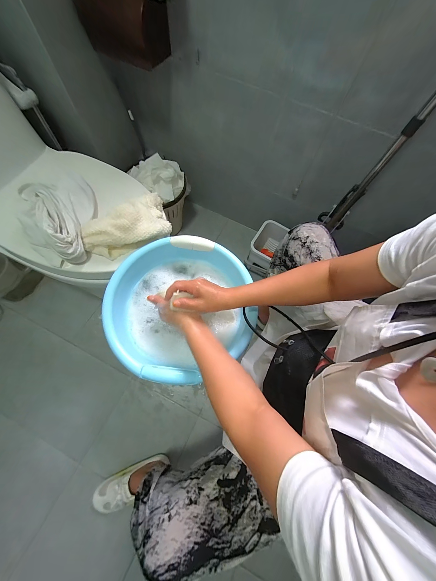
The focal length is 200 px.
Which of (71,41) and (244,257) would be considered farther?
(244,257)

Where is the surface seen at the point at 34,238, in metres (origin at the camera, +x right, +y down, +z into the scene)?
(-0.428, -0.123, 0.468)

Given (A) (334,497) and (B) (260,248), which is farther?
(B) (260,248)

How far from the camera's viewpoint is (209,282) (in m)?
0.406

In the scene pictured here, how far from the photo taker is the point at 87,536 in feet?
2.138

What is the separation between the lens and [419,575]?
10.6cm

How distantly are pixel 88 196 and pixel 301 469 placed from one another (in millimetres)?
668

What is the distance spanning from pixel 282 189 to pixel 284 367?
724mm

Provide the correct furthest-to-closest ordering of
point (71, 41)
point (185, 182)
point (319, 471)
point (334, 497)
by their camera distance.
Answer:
point (185, 182) → point (71, 41) → point (319, 471) → point (334, 497)

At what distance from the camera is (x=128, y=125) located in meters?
0.766

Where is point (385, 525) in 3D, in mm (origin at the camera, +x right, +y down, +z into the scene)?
(104, 146, 124)

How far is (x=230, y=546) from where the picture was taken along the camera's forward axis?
320 mm

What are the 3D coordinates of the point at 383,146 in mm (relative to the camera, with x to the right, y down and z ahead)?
(512, -446, 621)

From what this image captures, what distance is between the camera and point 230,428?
278mm

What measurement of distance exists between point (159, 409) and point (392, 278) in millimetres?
846

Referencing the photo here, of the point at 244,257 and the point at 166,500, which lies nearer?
the point at 166,500

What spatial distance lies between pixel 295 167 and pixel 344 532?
2.911 ft

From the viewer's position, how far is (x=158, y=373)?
407 millimetres

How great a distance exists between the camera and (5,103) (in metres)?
0.540

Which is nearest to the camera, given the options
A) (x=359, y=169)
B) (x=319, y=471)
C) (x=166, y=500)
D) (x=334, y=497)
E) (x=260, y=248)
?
(x=334, y=497)

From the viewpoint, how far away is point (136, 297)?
20.66 inches

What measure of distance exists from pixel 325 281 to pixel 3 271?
111.2cm

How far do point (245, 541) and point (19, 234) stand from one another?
778 mm
